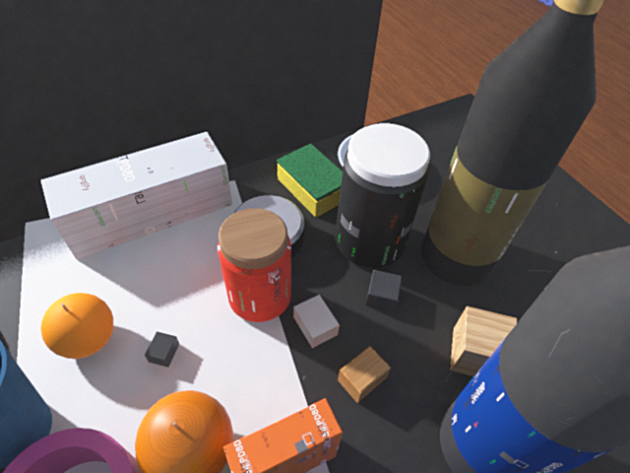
Q: What's the difference between how far the block at column 161, row 349 is and how far the box at column 288, row 443 is from the camera?
A: 104 mm.
Q: What's the difference between how far point column 250, row 87 is and how far point column 384, row 247 is from the camera?
A: 401 mm.
Q: What's the difference between how far point column 356, row 112 is and how far the jar at column 380, row 193 is from the camera?
A: 660 mm.
Q: What's the difference between how far point column 421, row 216 is and how far point column 163, row 441 is from the camera?
A: 245 mm.
